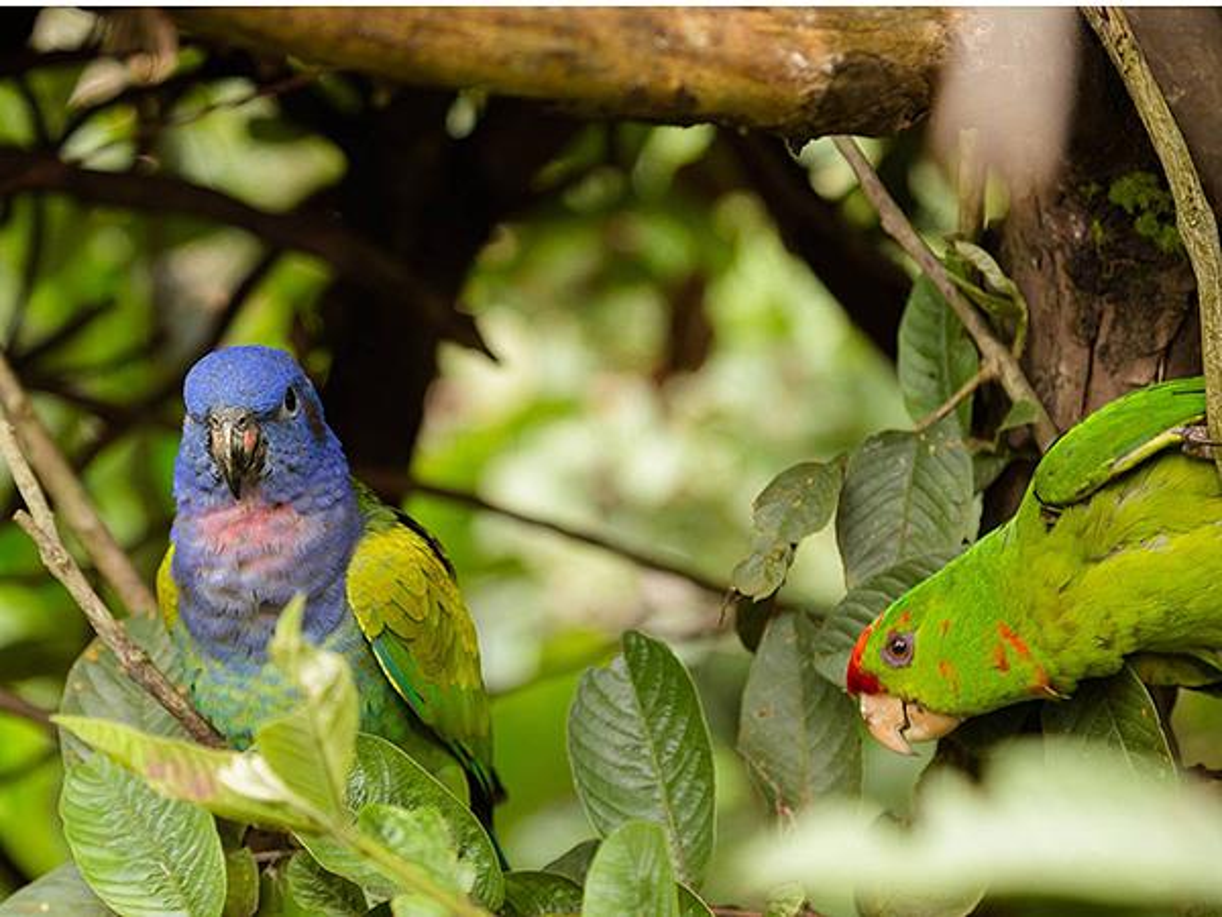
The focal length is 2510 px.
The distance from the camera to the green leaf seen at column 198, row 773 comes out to 0.738 m.
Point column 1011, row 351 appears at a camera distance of 1.051 m.
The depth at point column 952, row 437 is 1.039 m.
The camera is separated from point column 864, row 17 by 0.999 m.
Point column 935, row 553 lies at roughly 1.025 m from the camera.
